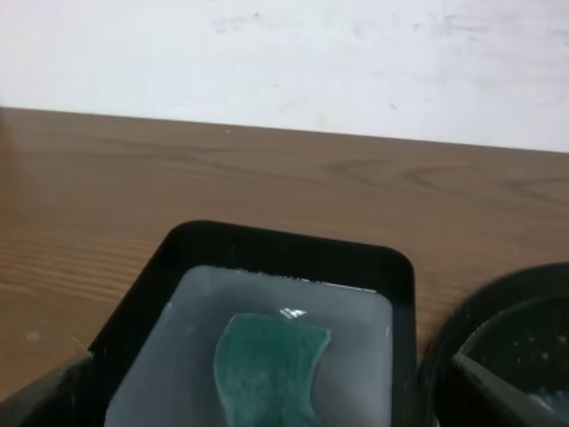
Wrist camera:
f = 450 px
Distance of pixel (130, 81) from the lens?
61.4 centimeters
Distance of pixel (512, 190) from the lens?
49.8 centimeters
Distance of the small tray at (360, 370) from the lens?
29.7 centimeters
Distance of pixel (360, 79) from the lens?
56.4 centimeters
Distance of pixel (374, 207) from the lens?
46.4 centimeters
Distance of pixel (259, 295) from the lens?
35.3 centimeters
